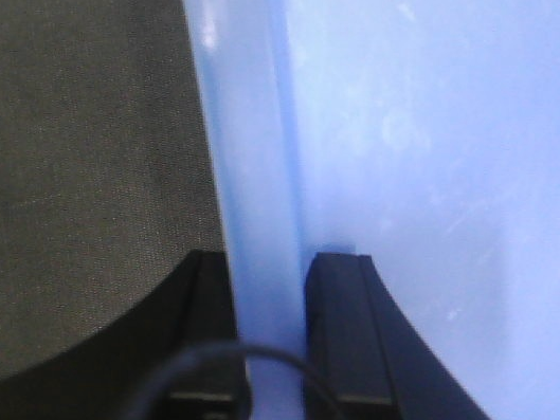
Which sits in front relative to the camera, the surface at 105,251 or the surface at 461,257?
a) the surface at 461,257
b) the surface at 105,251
a)
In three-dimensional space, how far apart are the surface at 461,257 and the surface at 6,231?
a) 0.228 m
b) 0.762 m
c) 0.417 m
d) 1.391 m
a)
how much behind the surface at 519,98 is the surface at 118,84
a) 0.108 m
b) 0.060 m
a)
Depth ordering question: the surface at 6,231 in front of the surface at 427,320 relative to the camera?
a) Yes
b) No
b)
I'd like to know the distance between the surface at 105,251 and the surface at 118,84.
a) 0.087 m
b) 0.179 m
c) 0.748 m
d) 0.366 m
a)
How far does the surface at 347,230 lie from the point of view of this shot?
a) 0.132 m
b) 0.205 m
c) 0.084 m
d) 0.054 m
a)
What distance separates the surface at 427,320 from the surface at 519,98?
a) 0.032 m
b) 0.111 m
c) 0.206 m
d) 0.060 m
d)
